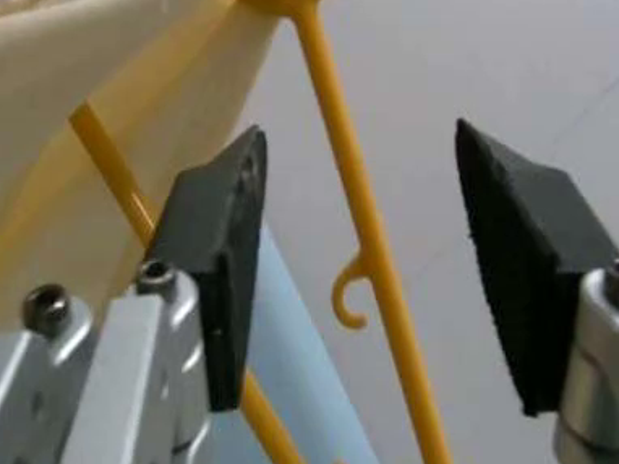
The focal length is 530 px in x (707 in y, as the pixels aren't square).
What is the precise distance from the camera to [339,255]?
0.78m

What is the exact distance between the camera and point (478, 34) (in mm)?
819

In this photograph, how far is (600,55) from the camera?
0.75m

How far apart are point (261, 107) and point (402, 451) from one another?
1.505 ft

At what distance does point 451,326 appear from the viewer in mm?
715

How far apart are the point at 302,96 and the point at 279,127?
0.06 meters

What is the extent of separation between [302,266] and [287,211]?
0.07m

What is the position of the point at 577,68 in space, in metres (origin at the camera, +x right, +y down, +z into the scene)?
(0.399, -0.181, 0.757)

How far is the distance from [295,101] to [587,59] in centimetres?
45.4

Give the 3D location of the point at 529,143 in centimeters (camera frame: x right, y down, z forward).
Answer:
(31.7, -9.6, 74.5)

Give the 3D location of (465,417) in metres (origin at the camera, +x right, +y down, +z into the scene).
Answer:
(0.200, 0.176, 0.680)

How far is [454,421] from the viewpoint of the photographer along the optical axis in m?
0.68

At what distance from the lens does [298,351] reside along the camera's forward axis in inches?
23.82

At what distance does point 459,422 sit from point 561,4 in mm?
504

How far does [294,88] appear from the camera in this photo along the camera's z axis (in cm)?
88.3

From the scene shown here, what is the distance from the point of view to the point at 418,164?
31.16 inches

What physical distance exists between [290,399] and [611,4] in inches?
25.50

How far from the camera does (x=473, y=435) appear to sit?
67.1cm
